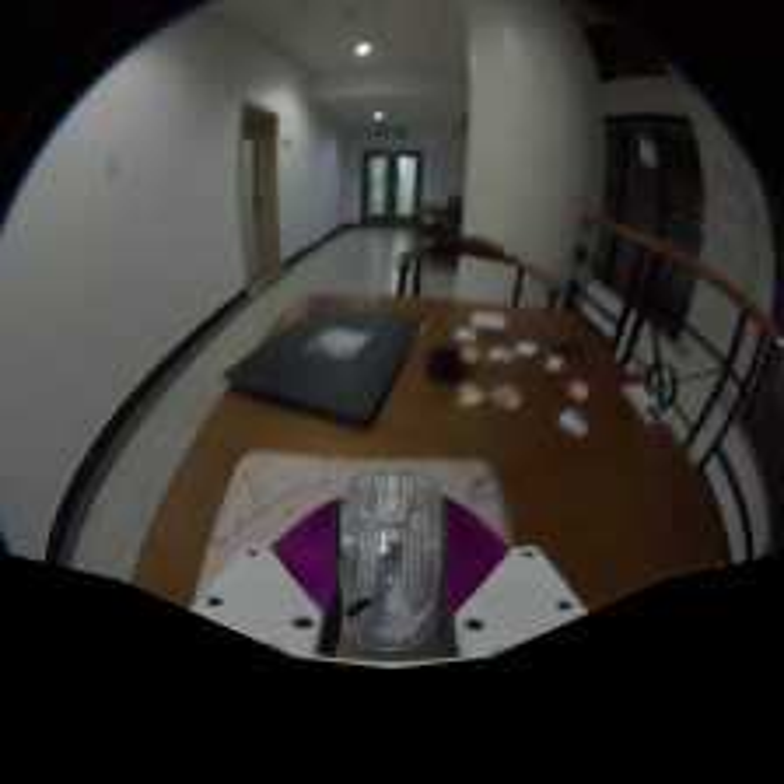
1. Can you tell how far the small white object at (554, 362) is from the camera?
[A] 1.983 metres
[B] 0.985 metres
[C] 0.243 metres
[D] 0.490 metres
[D]
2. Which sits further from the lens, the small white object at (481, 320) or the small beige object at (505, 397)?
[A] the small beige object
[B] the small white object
[B]
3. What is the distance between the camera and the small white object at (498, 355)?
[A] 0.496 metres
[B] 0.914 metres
[A]
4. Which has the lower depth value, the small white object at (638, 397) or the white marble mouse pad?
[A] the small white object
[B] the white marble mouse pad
[B]
